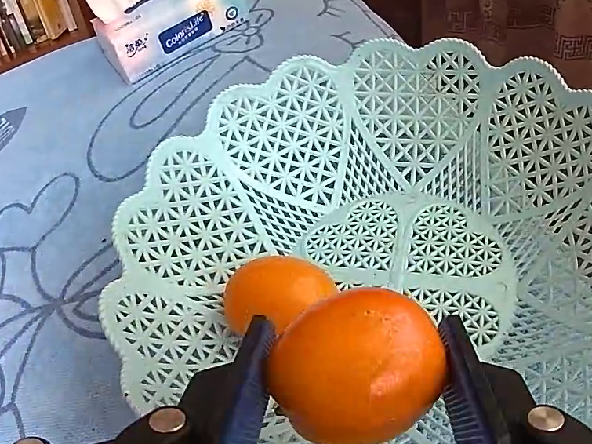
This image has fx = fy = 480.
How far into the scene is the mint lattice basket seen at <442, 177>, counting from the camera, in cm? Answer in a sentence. In this image, the depth of the mint lattice basket seen at <442, 177> is roughly 23.7 centimetres.
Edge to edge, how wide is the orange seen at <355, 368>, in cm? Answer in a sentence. The physical width of the orange seen at <355, 368> comes out to 3.9 centimetres.
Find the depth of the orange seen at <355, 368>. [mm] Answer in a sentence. From the lens, the orange seen at <355, 368> is about 94 millimetres away.
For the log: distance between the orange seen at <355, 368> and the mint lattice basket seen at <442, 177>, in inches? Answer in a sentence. The orange seen at <355, 368> and the mint lattice basket seen at <442, 177> are 6.2 inches apart.
